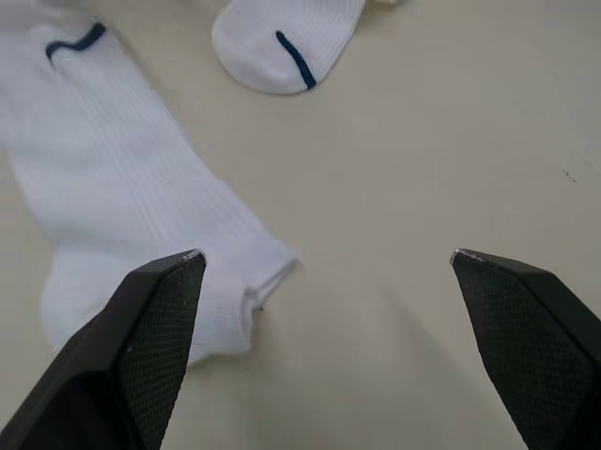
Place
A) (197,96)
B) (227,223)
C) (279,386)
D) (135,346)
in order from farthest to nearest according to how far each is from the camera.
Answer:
1. (197,96)
2. (227,223)
3. (279,386)
4. (135,346)

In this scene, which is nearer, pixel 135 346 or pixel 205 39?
pixel 135 346

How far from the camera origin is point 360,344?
150 mm

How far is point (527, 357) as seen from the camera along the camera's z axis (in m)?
0.07

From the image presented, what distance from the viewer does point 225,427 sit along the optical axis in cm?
11.2

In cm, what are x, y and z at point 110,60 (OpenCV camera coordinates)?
(-10.8, -9.3, 20.6)

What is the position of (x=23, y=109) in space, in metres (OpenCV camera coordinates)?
(-0.139, -0.057, 0.181)

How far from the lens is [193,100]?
7.99 inches

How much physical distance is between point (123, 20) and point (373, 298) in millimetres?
221

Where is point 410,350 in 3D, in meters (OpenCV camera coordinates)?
(0.044, 0.051, 0.147)

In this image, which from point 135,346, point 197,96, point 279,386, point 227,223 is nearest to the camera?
point 135,346

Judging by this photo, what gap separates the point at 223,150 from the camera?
0.623 feet

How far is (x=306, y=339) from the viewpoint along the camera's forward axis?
0.15 metres

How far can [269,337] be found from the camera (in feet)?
0.48

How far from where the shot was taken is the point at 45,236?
152 mm

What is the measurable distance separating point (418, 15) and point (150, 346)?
0.991ft

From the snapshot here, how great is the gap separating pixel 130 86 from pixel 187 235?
0.323ft

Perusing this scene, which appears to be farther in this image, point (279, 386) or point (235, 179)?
point (235, 179)

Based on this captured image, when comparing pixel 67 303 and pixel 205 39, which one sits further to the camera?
pixel 205 39

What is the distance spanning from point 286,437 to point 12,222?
0.14 meters

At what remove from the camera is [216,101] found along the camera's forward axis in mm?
205

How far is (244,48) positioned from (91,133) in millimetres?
102

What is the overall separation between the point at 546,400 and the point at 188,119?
0.19 m
